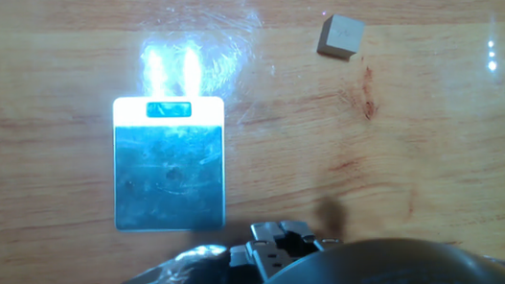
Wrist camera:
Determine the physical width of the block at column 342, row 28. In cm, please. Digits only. 3.5
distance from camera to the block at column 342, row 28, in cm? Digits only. 39.8
